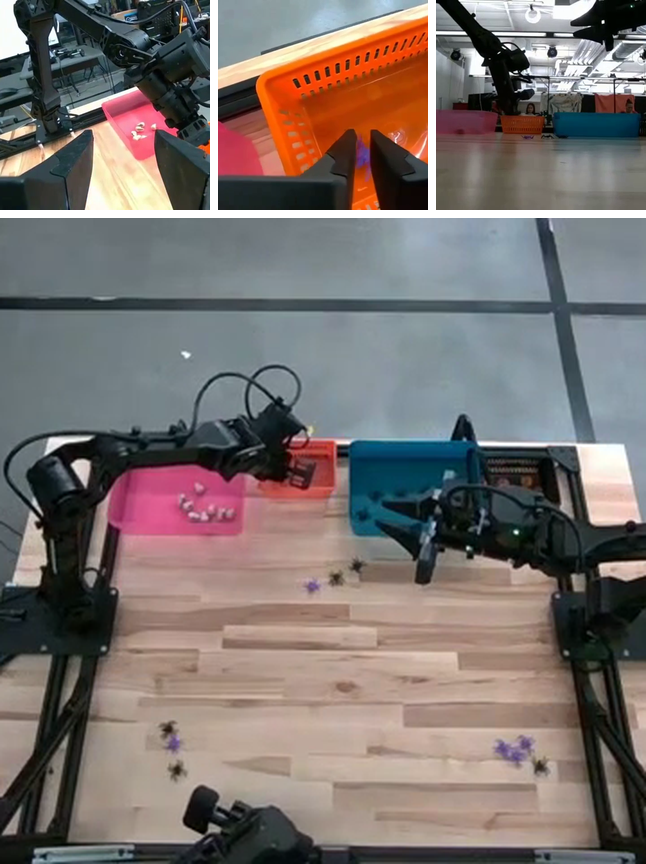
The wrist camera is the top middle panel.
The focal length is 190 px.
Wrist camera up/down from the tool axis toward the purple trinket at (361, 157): down
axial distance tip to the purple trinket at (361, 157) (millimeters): 28
